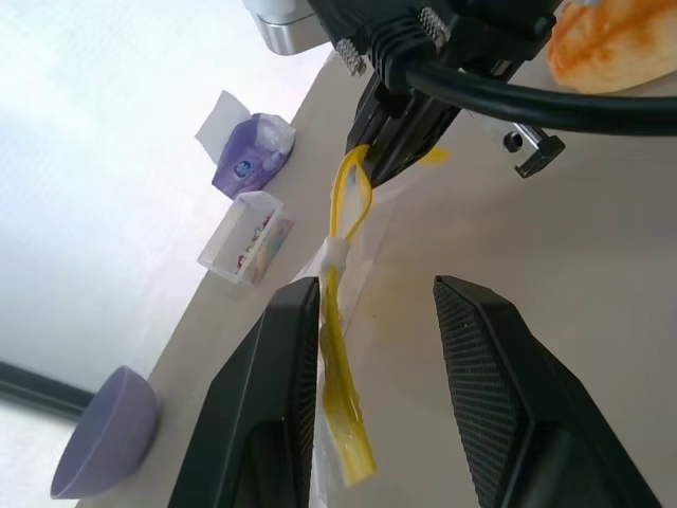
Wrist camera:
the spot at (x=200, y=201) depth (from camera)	0.852 m.
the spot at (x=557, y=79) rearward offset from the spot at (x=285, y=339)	0.159 m.
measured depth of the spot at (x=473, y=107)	0.094 m.
